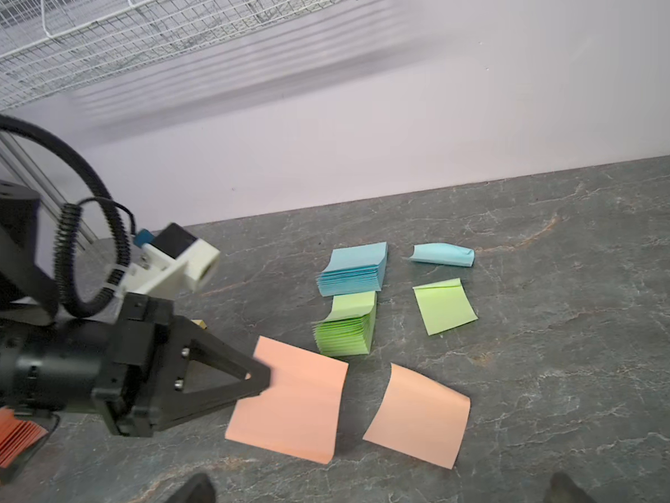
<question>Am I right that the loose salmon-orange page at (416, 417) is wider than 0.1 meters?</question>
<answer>No.</answer>
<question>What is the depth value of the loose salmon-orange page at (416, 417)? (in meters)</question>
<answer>0.318 meters.</answer>
